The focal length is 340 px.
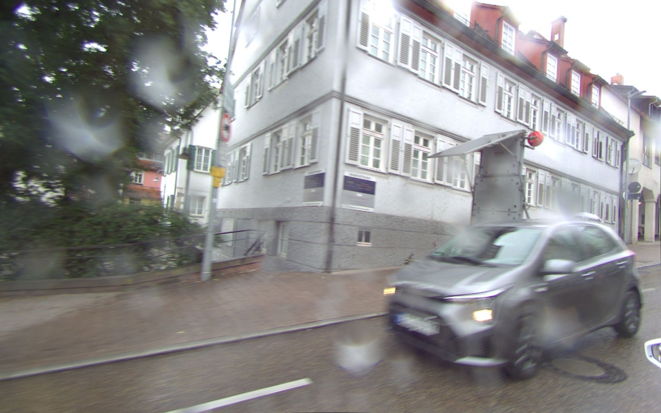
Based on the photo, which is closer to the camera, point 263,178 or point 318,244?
point 318,244

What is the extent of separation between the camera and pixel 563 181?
50.3ft

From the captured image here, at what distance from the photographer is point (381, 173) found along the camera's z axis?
366 inches

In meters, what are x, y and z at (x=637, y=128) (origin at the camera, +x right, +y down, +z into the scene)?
(18.99, -4.82, 21.15)

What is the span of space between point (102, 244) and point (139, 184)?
3123 cm

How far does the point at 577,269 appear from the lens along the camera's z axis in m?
3.59

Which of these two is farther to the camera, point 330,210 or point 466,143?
point 466,143

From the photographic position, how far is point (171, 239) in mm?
7297

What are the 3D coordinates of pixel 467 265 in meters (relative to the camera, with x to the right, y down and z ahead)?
(1.60, 0.64, 4.02)

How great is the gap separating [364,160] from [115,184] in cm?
604

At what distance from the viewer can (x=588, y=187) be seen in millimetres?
16764

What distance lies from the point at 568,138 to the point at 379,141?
1126 cm

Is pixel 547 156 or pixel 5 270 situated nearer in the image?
pixel 5 270

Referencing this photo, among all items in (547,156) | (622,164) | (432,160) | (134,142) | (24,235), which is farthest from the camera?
(622,164)

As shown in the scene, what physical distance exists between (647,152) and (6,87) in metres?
31.2

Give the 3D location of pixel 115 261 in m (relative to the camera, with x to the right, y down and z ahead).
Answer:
(-4.56, 1.05, 7.09)

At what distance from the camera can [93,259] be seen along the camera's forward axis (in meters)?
7.05

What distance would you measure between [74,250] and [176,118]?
410 centimetres

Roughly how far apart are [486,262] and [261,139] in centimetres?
997

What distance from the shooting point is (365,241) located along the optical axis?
918cm

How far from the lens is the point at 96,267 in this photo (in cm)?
704

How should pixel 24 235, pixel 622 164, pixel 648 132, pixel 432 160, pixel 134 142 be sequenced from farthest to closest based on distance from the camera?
1. pixel 648 132
2. pixel 622 164
3. pixel 432 160
4. pixel 134 142
5. pixel 24 235

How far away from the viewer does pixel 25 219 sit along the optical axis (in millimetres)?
6991
